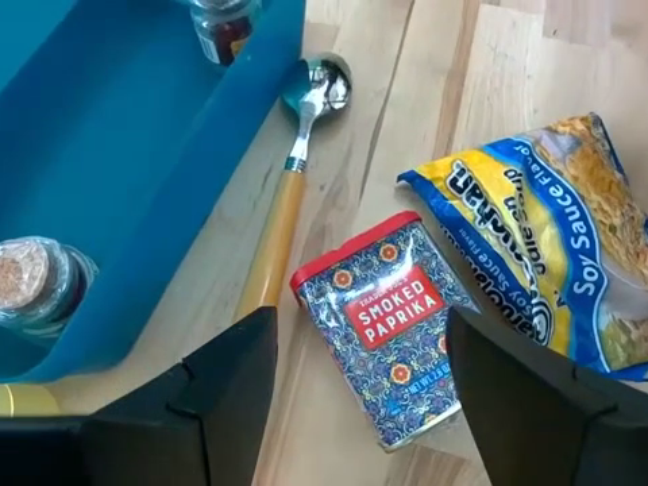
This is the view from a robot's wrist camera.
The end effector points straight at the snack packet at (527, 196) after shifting 84 mm right and 8 mm up.
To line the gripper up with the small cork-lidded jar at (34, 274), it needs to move 125 mm left.
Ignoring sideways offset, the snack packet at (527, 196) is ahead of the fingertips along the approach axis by 104 mm.
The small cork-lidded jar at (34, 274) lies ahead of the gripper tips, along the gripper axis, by 61 mm.
